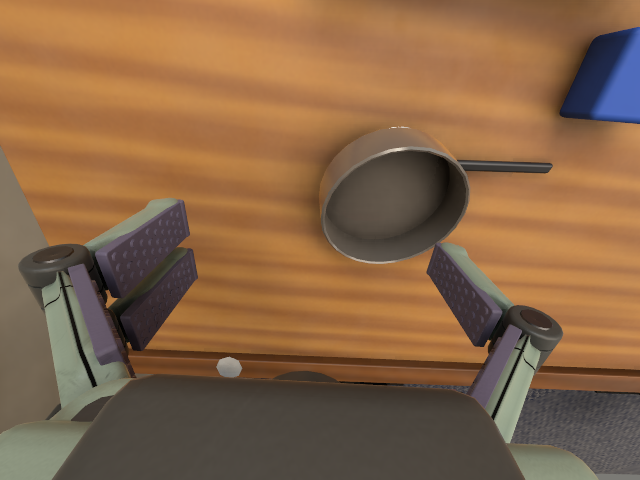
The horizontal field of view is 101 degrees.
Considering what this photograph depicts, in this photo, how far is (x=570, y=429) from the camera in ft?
5.906

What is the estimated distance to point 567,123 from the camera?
0.183m

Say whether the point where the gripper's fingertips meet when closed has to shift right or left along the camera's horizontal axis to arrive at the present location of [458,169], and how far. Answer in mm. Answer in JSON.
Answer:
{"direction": "right", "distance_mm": 83}

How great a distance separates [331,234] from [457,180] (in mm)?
91

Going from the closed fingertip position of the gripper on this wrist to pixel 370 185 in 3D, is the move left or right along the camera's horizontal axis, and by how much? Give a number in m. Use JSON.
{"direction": "right", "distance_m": 0.039}

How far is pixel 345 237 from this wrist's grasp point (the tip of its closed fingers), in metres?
0.082

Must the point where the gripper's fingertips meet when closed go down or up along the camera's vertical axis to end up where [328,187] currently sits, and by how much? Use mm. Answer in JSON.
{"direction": "up", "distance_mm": 37}

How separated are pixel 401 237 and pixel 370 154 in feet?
0.314

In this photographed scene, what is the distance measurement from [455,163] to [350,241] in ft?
0.307

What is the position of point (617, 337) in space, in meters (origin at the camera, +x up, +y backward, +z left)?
(-0.107, -0.286, -0.325)

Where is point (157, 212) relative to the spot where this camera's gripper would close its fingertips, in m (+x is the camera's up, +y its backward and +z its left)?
(0.016, 0.028, 0.062)

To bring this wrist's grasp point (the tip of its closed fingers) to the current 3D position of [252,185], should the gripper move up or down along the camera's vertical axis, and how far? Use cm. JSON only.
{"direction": "up", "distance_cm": 4.7}

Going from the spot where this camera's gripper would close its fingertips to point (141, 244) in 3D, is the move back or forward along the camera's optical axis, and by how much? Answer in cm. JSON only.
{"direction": "back", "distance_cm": 3.9}

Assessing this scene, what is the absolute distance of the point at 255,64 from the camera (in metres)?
0.165

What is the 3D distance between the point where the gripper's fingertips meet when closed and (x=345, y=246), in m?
0.074

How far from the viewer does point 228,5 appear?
5.94 inches

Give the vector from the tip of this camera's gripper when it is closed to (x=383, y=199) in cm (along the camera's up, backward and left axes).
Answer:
(3.5, -6.1, -5.1)

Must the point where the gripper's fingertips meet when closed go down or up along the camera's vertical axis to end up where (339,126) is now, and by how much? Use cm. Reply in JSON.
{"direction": "up", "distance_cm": 8.4}

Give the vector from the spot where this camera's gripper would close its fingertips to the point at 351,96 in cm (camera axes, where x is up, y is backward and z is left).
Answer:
(10.0, -4.1, -2.5)

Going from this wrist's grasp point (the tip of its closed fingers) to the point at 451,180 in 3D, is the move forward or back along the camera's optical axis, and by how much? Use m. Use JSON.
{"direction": "forward", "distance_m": 0.048}
